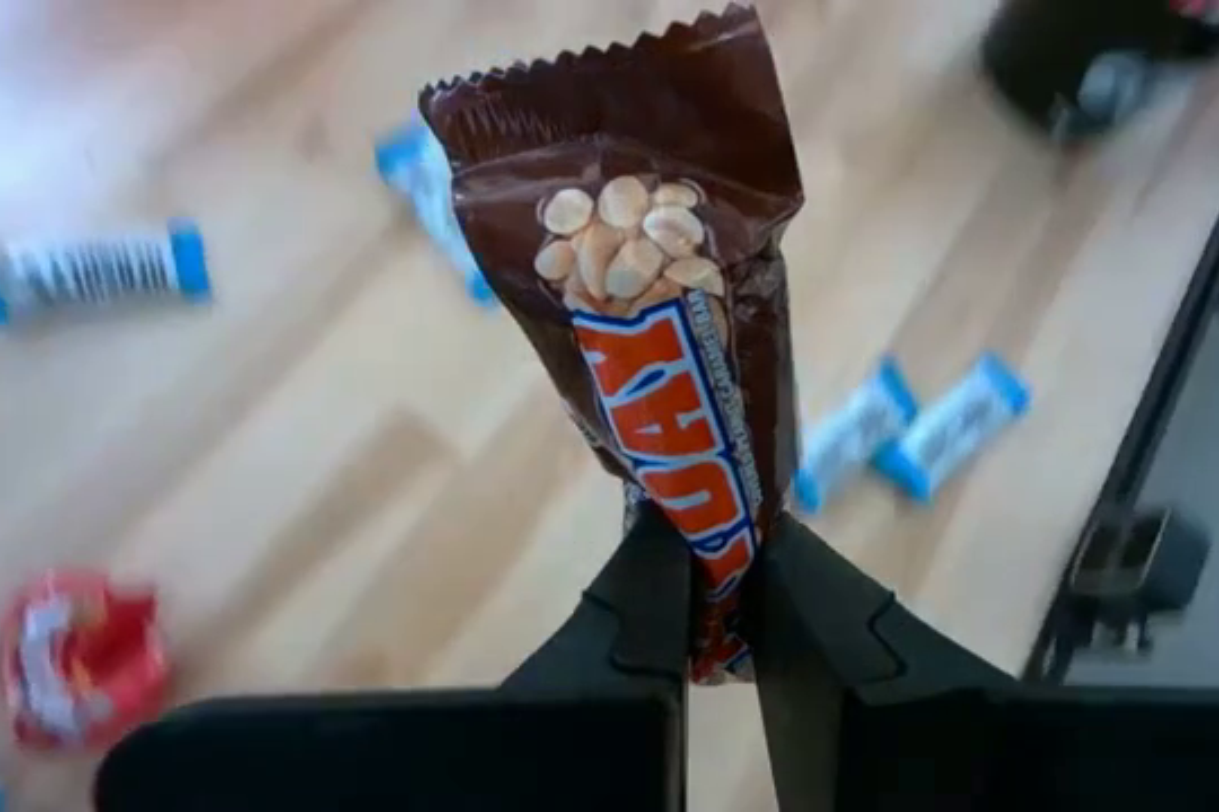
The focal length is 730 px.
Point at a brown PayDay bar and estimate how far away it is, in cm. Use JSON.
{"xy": [624, 154], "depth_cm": 7.7}
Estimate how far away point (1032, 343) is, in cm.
41.3
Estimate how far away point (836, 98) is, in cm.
44.2
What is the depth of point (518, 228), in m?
0.08
